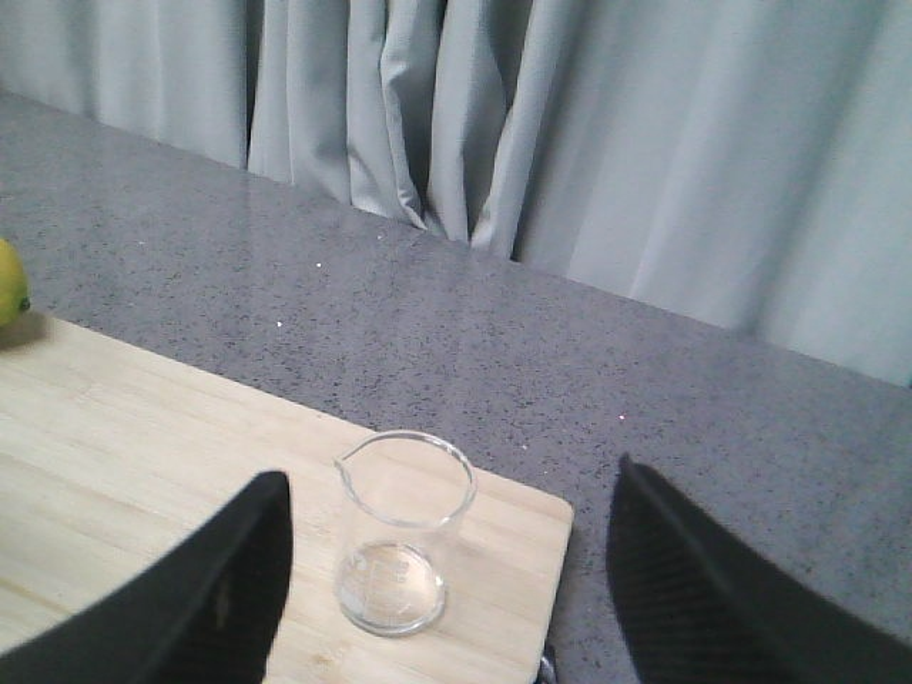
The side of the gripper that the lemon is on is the left.
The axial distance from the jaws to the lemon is 24.0 cm.
